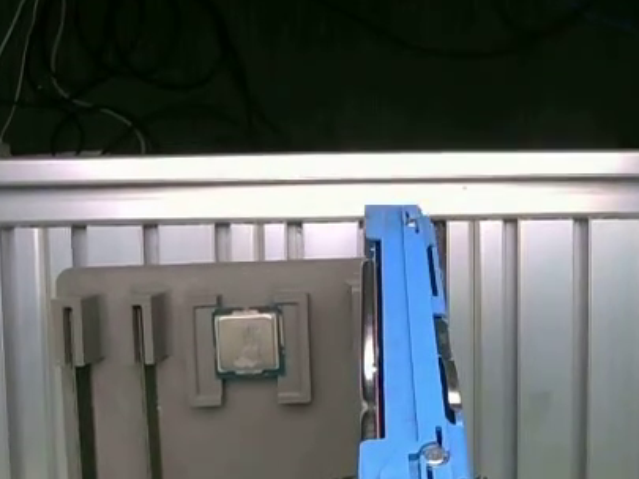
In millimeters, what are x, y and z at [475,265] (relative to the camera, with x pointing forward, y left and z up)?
(344, -88, -15)

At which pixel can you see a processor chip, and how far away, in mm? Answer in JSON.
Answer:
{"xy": [243, 341], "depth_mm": 331}

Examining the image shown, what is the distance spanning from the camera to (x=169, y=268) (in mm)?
346

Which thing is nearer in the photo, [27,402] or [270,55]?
[27,402]

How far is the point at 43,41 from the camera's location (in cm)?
122.6

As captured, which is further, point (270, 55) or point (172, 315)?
point (270, 55)

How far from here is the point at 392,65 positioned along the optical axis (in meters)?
1.167

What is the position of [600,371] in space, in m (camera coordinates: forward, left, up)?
(0.340, -0.160, -0.075)

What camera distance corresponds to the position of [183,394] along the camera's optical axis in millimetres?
346

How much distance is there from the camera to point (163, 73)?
3.945ft

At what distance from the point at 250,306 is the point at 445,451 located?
21.3 centimetres

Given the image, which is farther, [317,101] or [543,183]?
[317,101]

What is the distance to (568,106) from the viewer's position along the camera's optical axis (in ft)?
3.766

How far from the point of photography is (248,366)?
33.1 centimetres

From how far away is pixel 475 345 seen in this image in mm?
344

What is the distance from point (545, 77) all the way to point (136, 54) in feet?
2.510

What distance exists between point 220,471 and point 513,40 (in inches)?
40.77

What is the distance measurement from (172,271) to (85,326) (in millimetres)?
52
